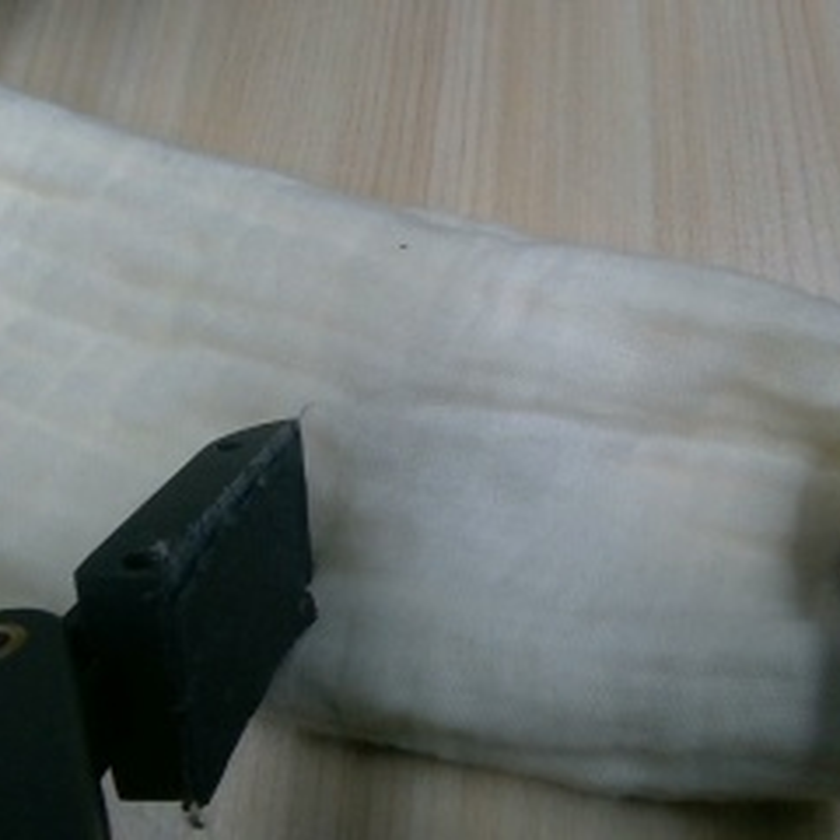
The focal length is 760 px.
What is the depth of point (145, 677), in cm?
6.1
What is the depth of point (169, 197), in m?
0.131
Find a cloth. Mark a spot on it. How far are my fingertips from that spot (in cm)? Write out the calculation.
Where the fingertips would meet: pixel (579, 470), depth: about 11.4 cm
Cloth: pixel (124, 299), depth: about 12.3 cm
Ahead = object depth - fingertip depth = 12.3 - 11.4 = 0.9 cm
Right of the fingertips: about -7.3 cm
Down from the fingertips: about -2.7 cm
Total distance = sqrt(ahead^2 + right^2 + down^2) = sqrt(0.9^2 + (-7.3)^2 + (-2.7)^2) = 7.8 cm
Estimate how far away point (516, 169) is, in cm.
13.5
